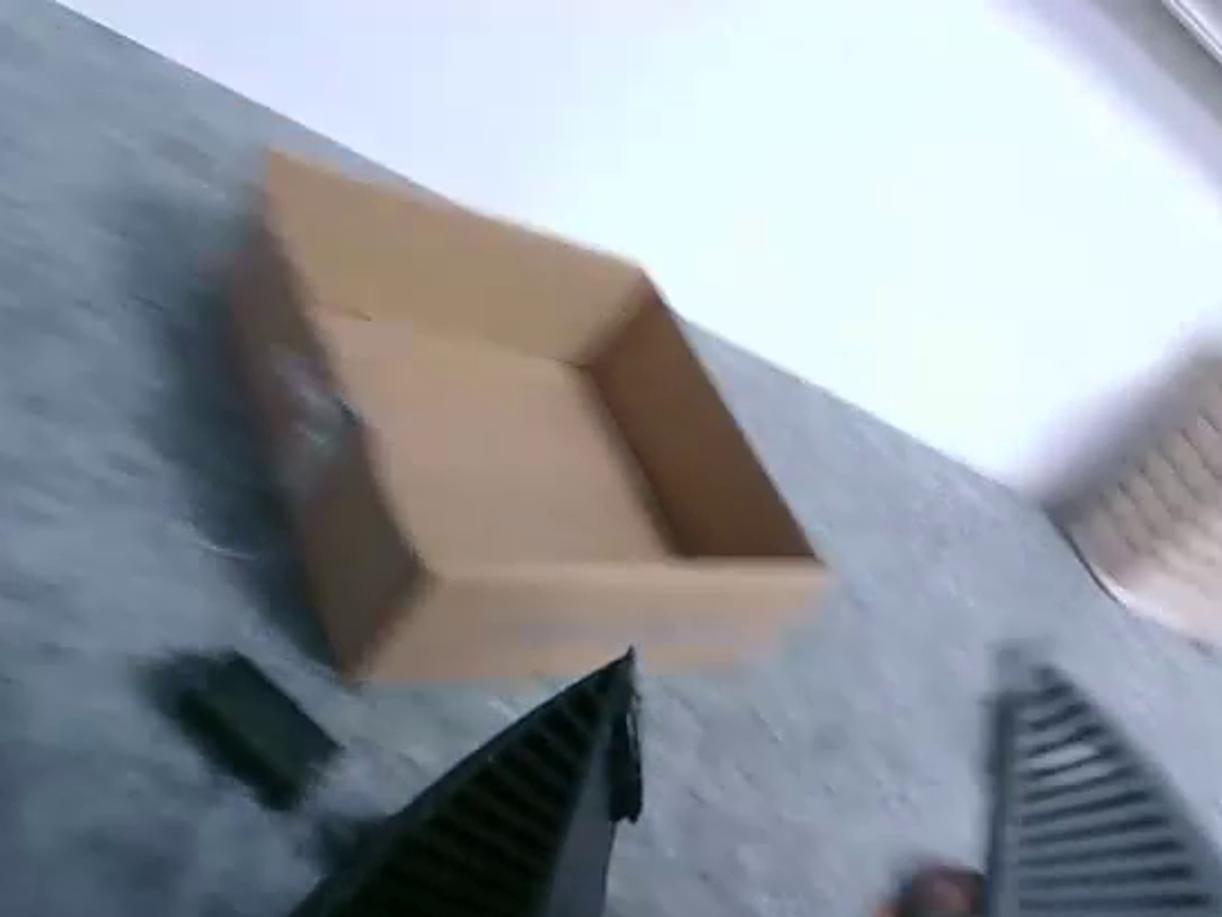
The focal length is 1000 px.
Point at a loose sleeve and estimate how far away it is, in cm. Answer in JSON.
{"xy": [246, 717], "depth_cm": 21.5}
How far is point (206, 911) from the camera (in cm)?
19.6
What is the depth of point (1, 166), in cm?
29.4
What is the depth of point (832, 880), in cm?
31.0
